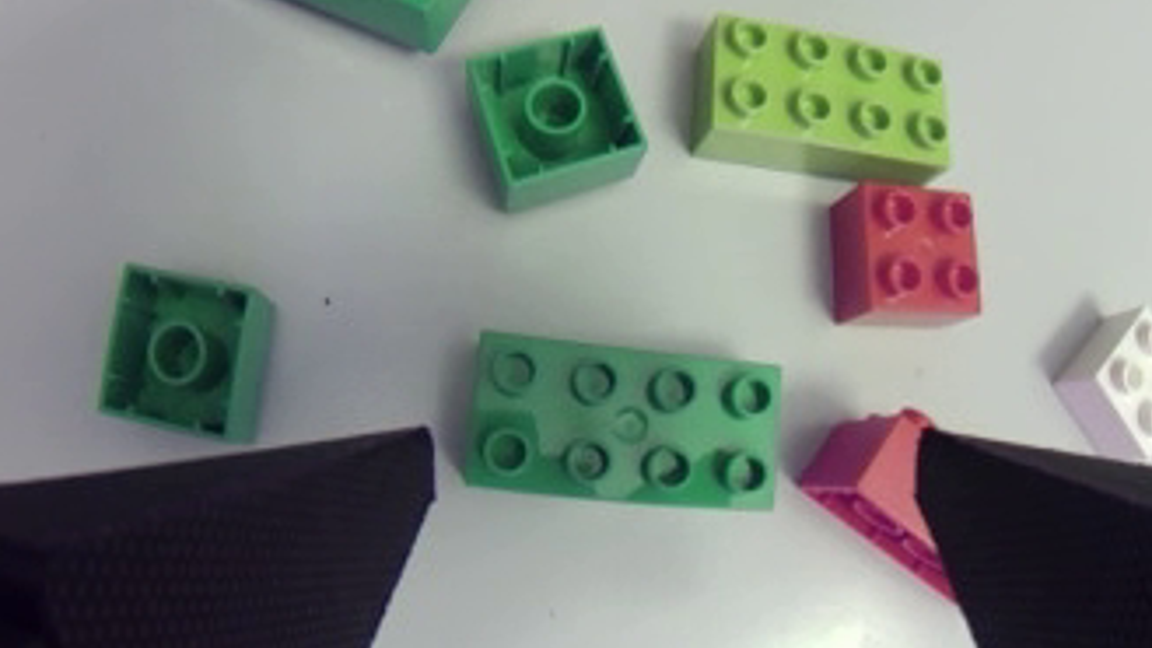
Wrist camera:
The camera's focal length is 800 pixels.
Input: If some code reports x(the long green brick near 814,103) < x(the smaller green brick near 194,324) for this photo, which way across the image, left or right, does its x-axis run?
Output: left
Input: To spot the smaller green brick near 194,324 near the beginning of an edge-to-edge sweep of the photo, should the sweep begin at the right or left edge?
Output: left
